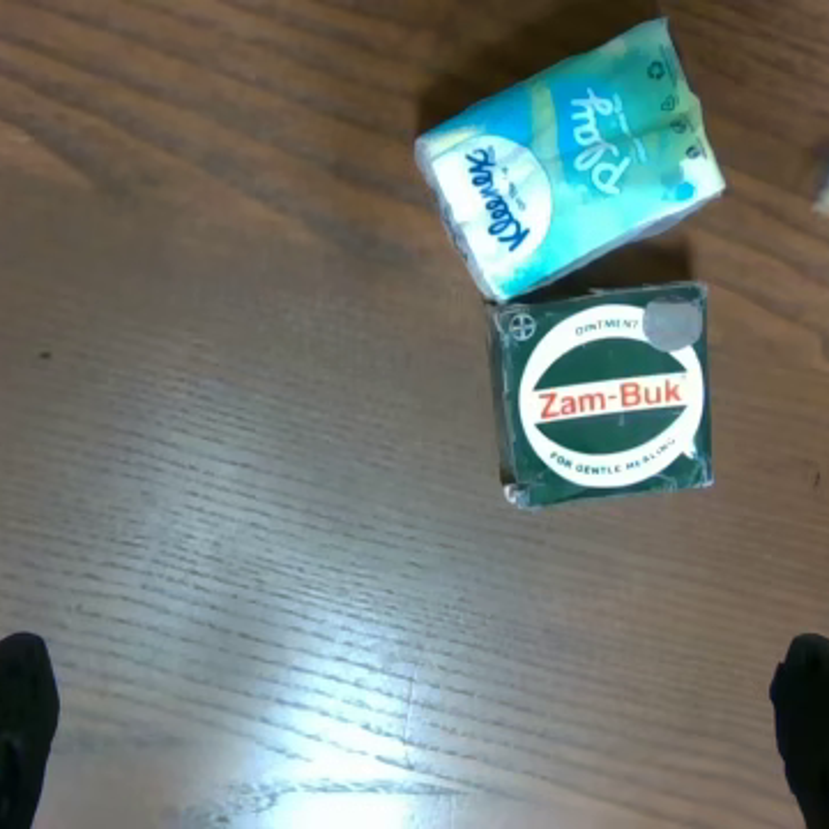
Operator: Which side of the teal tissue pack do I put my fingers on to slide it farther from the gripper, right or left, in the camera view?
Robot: Left.
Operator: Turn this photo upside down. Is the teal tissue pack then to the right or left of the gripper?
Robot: Left.
